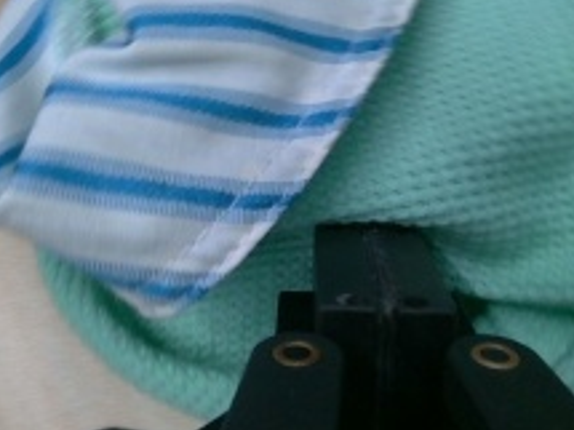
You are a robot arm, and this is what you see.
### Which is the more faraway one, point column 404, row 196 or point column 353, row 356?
Point column 404, row 196

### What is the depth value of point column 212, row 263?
9.4 cm

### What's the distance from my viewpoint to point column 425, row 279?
7.9 cm

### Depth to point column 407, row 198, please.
9.4 cm

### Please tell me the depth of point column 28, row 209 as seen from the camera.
9.7 cm

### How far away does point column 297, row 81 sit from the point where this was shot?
10.7 cm

